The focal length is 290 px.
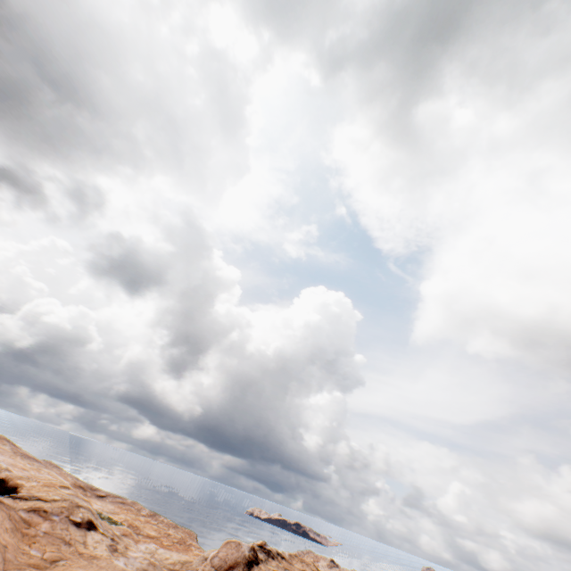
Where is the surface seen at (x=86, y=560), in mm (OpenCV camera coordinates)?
(-16741, 23107, 23969)

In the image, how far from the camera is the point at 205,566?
35719 millimetres

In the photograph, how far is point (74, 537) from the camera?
84.4ft

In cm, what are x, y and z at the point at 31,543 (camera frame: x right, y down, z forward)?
(-2023, 2058, 2275)

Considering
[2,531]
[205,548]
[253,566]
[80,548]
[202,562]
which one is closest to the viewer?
[2,531]

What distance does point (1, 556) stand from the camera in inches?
765

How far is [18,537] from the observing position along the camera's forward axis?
73.1 feet

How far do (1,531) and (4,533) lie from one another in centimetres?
28

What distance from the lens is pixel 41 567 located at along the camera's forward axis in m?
21.3

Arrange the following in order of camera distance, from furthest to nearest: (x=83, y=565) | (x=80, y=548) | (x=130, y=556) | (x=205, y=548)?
(x=205, y=548) → (x=130, y=556) → (x=80, y=548) → (x=83, y=565)

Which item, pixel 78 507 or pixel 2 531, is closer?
pixel 2 531

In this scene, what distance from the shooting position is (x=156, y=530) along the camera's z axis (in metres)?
44.6

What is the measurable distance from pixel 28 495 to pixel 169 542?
24943 mm

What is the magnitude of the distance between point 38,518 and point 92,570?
6835 mm

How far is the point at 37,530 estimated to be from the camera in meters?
24.1

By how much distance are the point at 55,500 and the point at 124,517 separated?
21.2m

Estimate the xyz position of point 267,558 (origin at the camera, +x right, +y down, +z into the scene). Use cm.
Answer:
(-252, 3768, 3934)

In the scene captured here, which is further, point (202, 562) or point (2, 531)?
point (202, 562)

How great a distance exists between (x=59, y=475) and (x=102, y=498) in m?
8.17

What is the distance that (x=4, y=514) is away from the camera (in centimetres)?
2245

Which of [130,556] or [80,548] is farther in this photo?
[130,556]

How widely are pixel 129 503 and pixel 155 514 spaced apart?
189 inches

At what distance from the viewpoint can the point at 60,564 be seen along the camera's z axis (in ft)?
72.8
